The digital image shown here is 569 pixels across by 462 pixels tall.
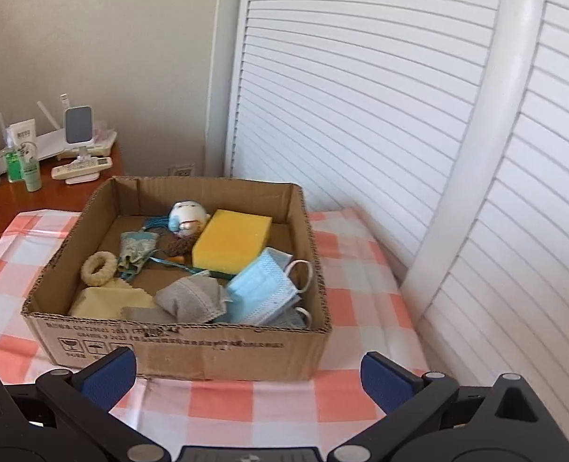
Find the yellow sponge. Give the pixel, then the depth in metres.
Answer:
(231, 242), 0.370 metres

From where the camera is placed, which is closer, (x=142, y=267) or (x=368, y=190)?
(x=142, y=267)

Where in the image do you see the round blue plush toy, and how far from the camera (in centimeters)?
(189, 217), 38.8 centimeters

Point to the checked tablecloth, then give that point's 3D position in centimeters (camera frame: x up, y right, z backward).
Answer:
[252,400], at (-14.4, -2.5, -27.2)

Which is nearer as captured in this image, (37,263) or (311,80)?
(37,263)

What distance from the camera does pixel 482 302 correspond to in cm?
32.9

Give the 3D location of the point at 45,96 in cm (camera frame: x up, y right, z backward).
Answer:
(37.2, -60.1, -70.5)

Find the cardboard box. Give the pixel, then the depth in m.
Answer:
[186,349], 0.246 m

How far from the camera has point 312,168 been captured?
2.165ft

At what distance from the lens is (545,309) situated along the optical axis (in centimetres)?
25.9

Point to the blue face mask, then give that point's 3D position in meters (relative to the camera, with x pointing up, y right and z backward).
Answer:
(261, 294), at (-0.055, -0.019, -0.297)

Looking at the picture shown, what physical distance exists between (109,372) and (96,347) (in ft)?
0.535

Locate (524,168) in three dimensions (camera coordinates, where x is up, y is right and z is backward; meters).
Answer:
(0.065, 0.225, -0.269)

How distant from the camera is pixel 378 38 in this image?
0.444 meters

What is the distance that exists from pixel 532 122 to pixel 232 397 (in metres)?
0.367

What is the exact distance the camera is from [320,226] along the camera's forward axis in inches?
19.95

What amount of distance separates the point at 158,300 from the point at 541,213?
369mm

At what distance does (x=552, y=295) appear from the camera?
252 mm

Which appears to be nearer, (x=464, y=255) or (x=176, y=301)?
(x=176, y=301)

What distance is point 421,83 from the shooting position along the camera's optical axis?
0.400 metres

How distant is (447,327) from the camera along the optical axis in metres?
0.375

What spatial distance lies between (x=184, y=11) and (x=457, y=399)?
3.204 feet

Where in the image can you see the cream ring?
[99,269]
